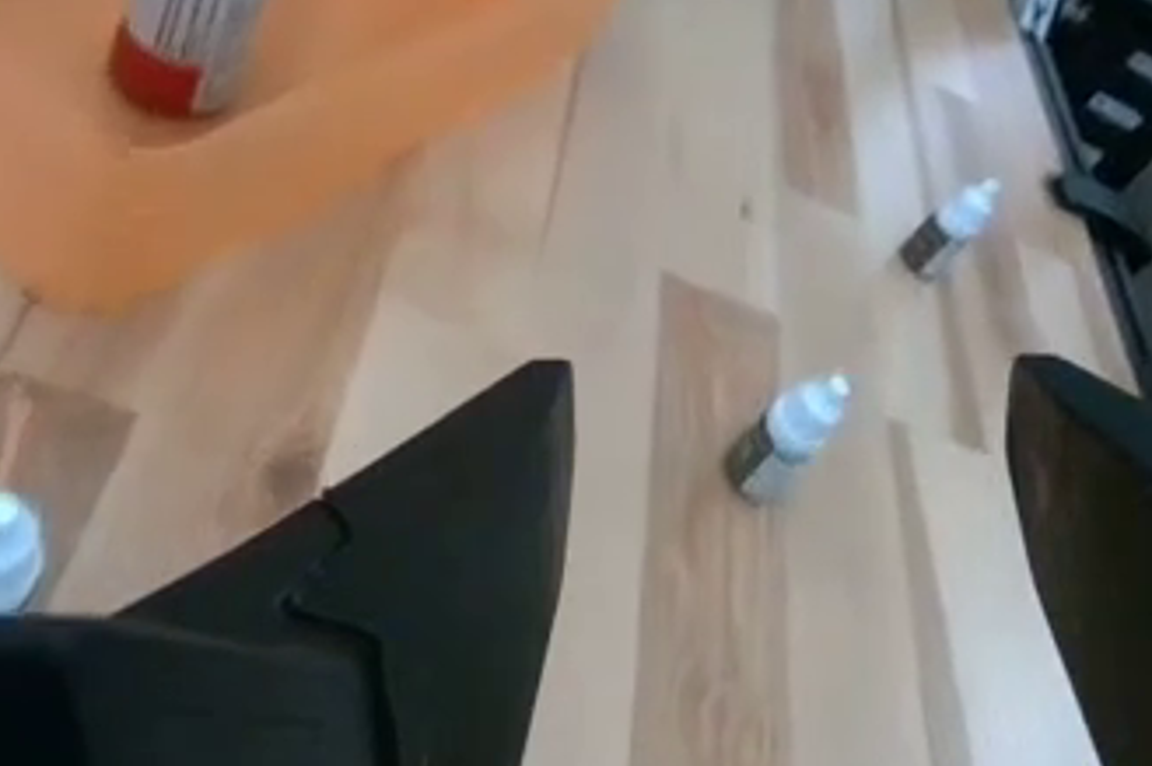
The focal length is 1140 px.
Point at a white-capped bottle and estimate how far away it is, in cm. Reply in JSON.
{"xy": [957, 222], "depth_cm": 45.6}
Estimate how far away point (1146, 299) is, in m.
0.56
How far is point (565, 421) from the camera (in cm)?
10.0
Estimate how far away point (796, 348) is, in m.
0.40
